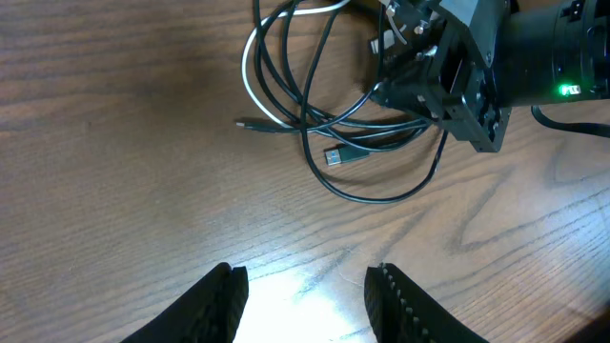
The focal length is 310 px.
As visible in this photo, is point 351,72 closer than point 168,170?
No

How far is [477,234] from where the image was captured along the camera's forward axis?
309mm

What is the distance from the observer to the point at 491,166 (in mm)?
319

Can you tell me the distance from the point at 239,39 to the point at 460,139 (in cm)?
19.6

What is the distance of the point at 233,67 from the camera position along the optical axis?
262mm

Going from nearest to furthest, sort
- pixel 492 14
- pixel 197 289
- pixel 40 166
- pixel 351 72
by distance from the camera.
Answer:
1. pixel 197 289
2. pixel 492 14
3. pixel 40 166
4. pixel 351 72

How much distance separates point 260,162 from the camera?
26.1 cm

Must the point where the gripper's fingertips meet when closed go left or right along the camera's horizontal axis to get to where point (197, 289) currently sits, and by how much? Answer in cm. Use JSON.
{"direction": "left", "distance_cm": 2.6}

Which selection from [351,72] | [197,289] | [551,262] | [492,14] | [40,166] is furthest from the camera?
[551,262]

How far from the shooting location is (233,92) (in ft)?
0.85

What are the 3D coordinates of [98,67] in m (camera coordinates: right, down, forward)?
(-0.161, -0.081, 0.236)

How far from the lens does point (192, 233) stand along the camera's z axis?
0.24 meters

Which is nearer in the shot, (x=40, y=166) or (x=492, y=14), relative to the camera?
(x=492, y=14)

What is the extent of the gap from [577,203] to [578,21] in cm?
27.8

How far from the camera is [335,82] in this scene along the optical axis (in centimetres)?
28.4

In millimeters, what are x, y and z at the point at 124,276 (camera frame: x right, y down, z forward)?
(-137, 79, 230)

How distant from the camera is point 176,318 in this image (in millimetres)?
62

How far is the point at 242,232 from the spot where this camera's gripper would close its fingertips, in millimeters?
167

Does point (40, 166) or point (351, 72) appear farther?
point (351, 72)

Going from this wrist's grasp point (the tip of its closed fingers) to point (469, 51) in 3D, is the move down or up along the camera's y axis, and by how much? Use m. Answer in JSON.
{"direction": "up", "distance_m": 0.104}

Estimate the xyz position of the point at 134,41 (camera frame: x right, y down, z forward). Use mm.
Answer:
(-137, -104, 244)

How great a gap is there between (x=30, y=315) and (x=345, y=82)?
30.2 centimetres

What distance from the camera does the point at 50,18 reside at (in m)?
0.23

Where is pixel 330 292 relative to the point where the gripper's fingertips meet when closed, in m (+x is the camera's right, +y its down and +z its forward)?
(0.021, 0.071, 0.173)

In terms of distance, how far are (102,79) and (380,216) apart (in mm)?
256

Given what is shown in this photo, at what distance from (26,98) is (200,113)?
0.398 ft

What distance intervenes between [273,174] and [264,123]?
45mm
